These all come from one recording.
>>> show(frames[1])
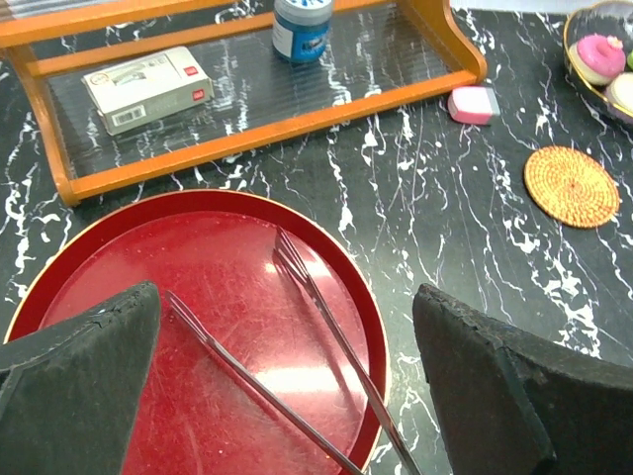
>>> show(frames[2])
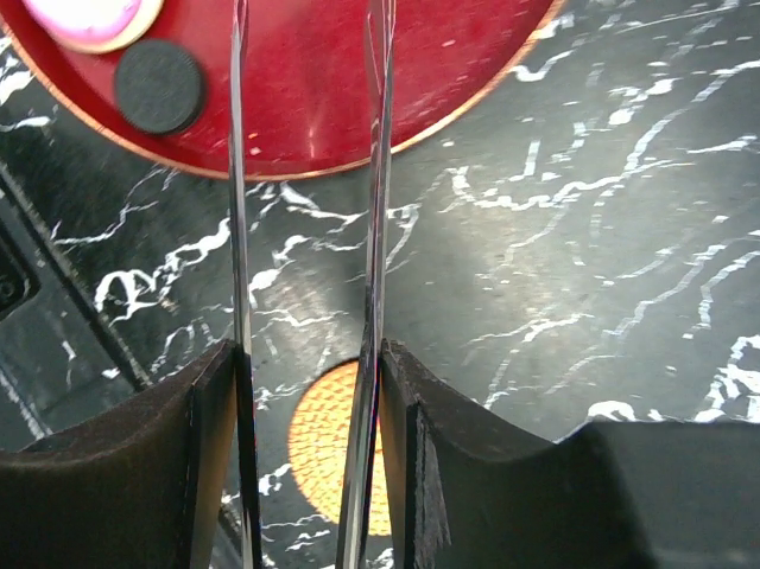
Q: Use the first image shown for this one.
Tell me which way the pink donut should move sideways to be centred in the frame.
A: left
